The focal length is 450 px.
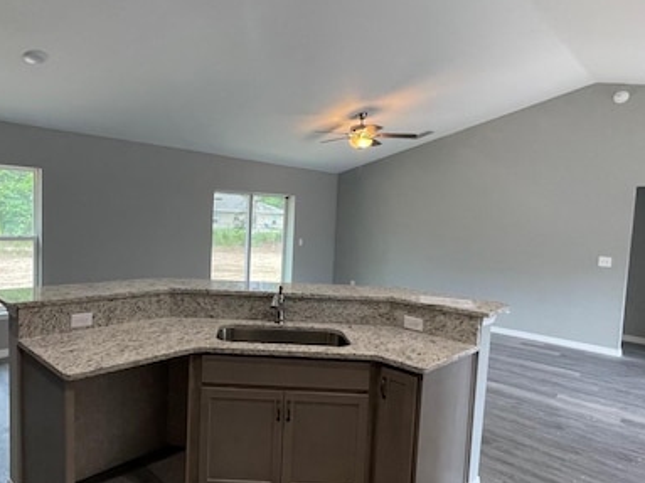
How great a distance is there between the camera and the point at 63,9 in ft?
8.36

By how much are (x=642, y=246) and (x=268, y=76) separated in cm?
578

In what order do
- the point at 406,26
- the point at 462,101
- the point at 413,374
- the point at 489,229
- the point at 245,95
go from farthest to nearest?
the point at 489,229 → the point at 462,101 → the point at 245,95 → the point at 406,26 → the point at 413,374

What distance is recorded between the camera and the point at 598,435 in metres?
3.66

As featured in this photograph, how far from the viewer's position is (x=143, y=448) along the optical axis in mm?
2610

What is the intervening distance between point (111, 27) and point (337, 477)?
306 cm

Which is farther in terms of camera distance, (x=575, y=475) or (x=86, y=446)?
(x=575, y=475)

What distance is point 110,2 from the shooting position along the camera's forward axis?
260 centimetres

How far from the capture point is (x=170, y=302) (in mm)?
2674

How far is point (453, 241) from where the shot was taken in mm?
7257

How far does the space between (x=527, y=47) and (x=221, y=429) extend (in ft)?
14.1

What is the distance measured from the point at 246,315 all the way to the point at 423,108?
3.91 m

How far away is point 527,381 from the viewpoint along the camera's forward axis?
478cm

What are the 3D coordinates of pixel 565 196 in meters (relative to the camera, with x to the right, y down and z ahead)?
(3.00, -0.57, 6.36)

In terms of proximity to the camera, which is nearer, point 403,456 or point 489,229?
point 403,456

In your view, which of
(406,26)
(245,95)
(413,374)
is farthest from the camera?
(245,95)

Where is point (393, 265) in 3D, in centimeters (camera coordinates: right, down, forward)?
(111, 41, 791)

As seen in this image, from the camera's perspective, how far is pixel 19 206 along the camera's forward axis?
4171 millimetres

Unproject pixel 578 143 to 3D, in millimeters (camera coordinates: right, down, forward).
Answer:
(3099, -1210, 6266)

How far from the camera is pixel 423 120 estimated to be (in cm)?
621

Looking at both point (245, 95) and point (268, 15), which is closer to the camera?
point (268, 15)

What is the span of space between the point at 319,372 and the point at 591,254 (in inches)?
203

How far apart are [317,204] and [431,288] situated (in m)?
2.43
